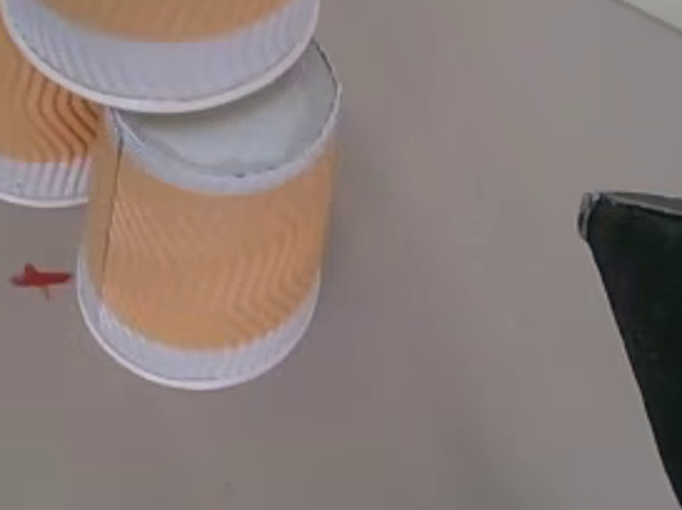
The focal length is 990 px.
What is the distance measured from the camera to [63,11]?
185 millimetres

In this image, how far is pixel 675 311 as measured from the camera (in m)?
0.092

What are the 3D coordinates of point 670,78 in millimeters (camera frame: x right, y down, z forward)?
(117, -64, 365)

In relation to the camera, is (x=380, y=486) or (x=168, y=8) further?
(x=380, y=486)

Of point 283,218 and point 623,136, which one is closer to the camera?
point 283,218

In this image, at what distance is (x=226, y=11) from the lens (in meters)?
0.187

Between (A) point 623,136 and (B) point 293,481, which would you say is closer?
(B) point 293,481

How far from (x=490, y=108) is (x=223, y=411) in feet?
0.470

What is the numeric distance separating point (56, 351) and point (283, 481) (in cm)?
6.9

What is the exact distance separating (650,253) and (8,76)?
191mm

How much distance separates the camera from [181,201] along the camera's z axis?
0.208m

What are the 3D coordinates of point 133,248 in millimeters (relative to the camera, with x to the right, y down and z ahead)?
(-48, -2, 228)

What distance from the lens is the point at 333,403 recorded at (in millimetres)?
273

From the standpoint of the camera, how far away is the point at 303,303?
26.4 cm

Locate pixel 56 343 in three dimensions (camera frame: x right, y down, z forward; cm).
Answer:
(-7.7, 2.4, 26.4)

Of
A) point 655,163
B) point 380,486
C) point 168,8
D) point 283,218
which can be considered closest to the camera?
point 168,8

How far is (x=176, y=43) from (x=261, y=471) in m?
0.120

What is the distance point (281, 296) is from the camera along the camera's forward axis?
246mm

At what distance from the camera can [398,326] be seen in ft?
0.948

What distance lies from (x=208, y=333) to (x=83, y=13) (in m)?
0.092

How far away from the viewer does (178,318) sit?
0.241 m

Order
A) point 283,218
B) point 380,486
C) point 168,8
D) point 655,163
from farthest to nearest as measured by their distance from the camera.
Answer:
point 655,163 → point 380,486 → point 283,218 → point 168,8

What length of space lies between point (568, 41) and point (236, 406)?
18.9 cm
